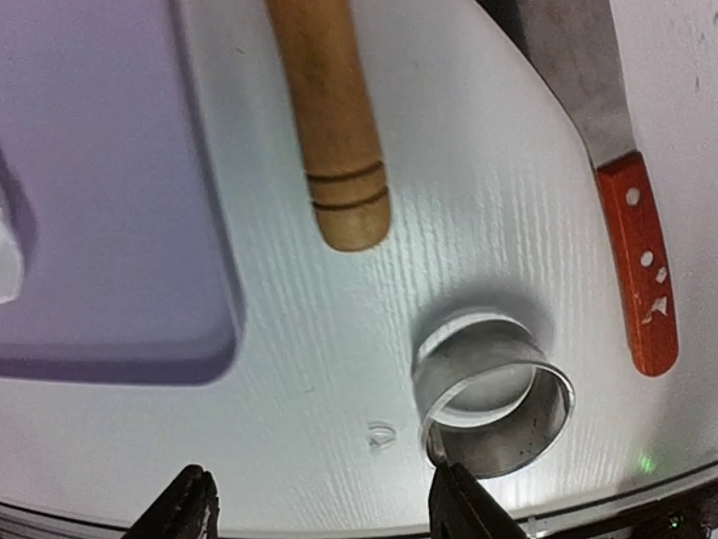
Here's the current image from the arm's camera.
Tell me the depth offset from the spot at (246, 4) to the spot at (178, 246). A rough figure will do.

43 mm

the depth at the spot at (519, 72)? A rough figure will do.

153 mm

Determine the additional camera distance of the spot at (658, 200) over the spot at (305, 100). A rough figure will do.

35 mm

Which is farther away in this picture, the spot at (182, 425) or the spot at (22, 474)?

the spot at (22, 474)

So how far is the spot at (519, 72) from the spot at (178, 246)? A rough figure will do.

159 mm

Based on this photo, what's the distance between the spot at (182, 425) and the spot at (305, 100)? A rough figure will do.

201 mm

Measure the straight-line distance from the spot at (246, 4) to the spot at (22, 474). A rough figure will do.

414 mm

